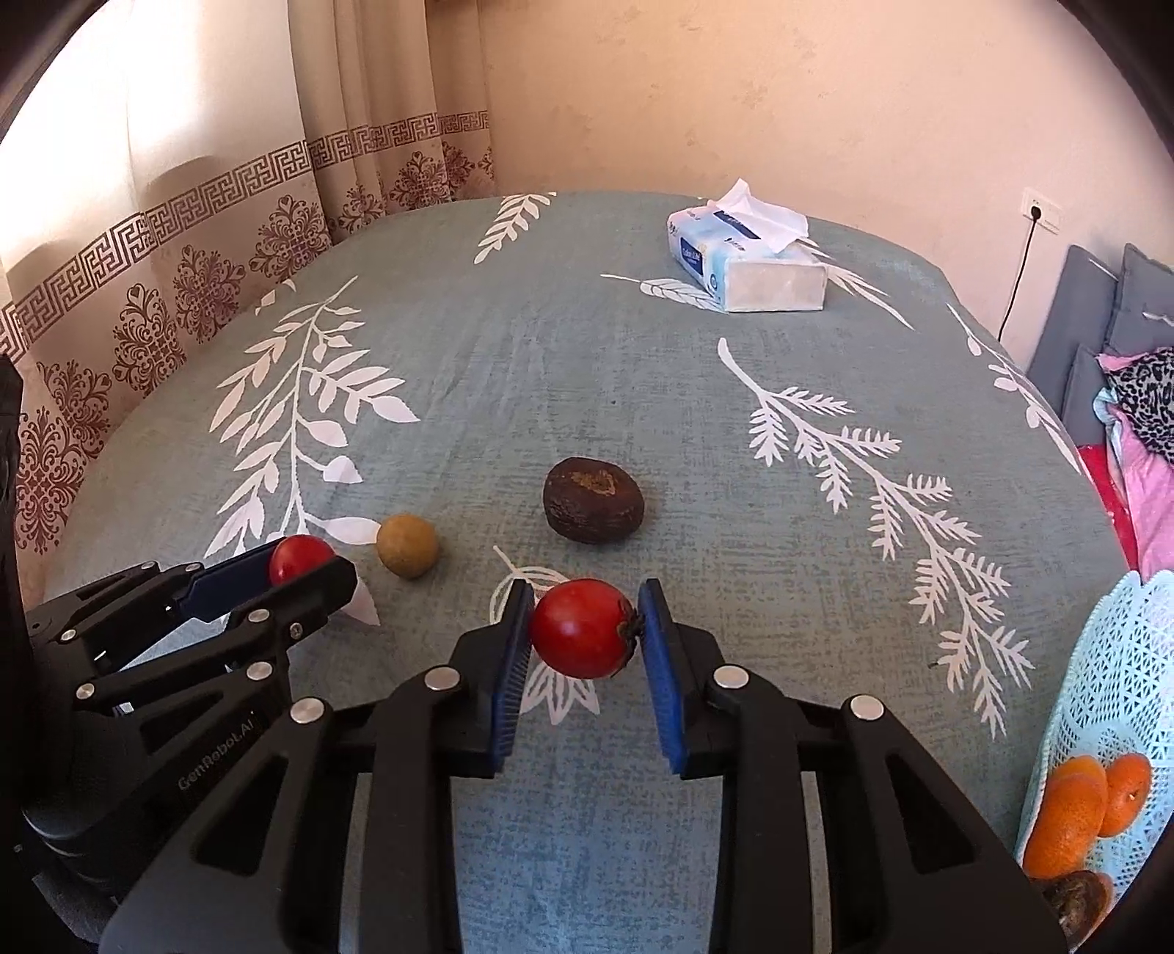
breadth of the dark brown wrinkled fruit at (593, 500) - 40 millimetres
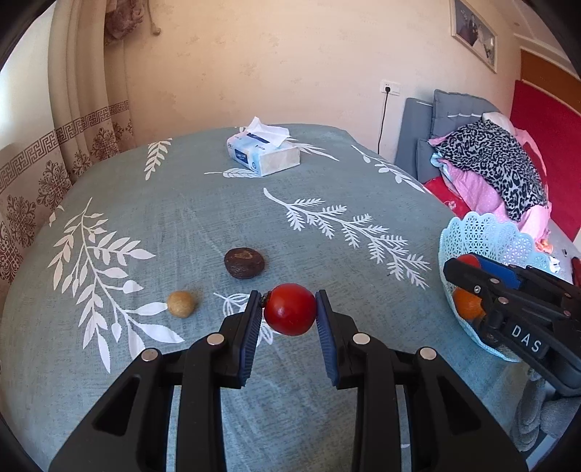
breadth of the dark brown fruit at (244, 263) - 42 millimetres
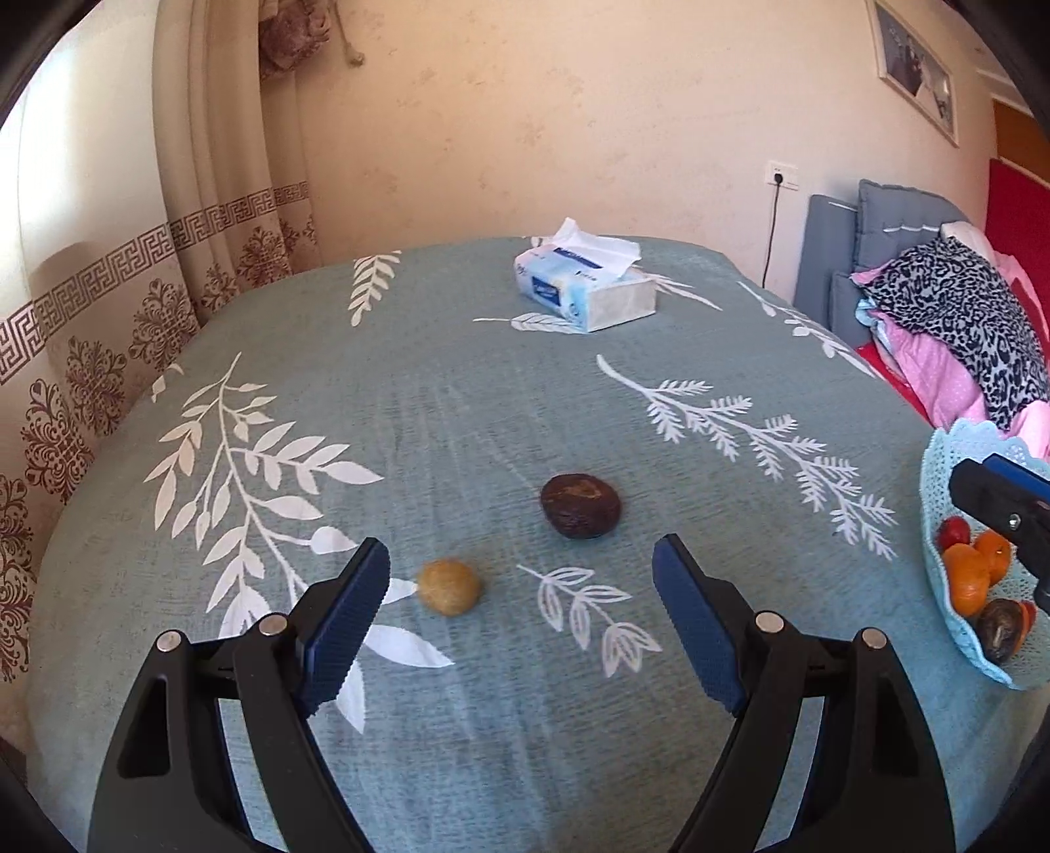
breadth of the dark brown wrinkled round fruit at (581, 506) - 41 millimetres
